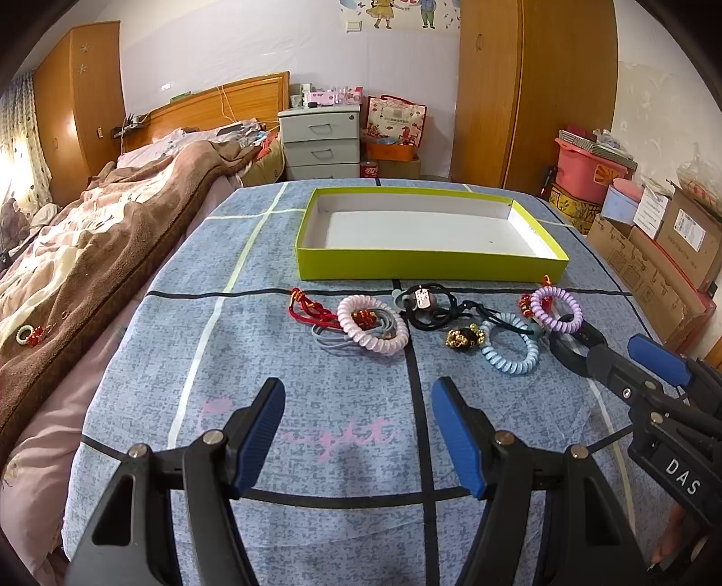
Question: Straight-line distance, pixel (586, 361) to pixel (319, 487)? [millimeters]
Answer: 214 mm.

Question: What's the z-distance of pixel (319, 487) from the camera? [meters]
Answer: 0.13 m.

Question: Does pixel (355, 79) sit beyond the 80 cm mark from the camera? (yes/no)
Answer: Yes.

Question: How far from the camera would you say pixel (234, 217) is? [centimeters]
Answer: 35 cm.

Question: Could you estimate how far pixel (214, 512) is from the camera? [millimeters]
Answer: 45 mm.

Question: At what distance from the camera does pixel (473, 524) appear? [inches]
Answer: 4 in.

